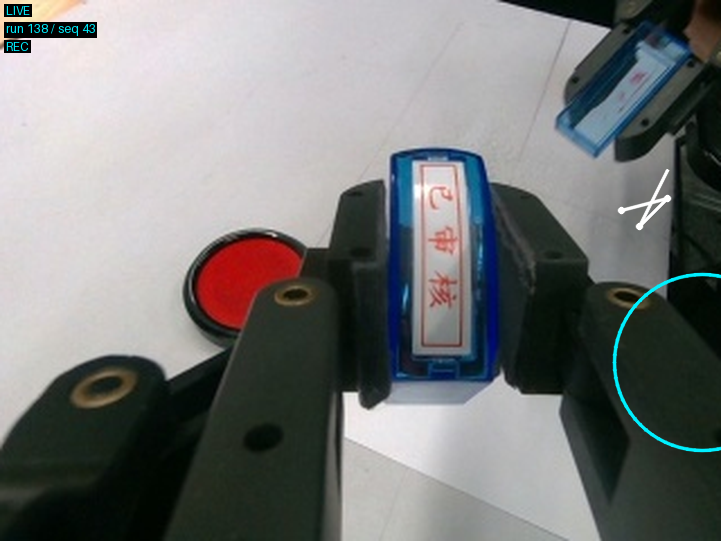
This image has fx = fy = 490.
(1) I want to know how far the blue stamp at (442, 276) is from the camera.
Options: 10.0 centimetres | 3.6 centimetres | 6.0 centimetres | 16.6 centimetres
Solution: 10.0 centimetres
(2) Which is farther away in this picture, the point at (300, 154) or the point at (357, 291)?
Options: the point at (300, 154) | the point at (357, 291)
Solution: the point at (300, 154)
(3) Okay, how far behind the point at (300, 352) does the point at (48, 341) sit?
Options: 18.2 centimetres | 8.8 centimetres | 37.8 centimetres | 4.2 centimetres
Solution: 18.2 centimetres
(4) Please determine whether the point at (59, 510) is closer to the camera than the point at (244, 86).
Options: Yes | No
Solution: Yes
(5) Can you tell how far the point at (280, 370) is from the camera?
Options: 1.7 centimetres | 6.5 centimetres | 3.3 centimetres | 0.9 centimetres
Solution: 6.5 centimetres
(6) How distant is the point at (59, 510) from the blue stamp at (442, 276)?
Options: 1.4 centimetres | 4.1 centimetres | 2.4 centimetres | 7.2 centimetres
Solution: 7.2 centimetres
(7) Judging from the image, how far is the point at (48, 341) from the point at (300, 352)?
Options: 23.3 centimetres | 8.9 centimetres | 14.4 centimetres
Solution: 23.3 centimetres
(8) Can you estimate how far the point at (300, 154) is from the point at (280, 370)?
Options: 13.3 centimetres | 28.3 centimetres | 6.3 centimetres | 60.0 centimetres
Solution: 28.3 centimetres
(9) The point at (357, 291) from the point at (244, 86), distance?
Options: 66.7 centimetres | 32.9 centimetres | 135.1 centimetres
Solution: 32.9 centimetres
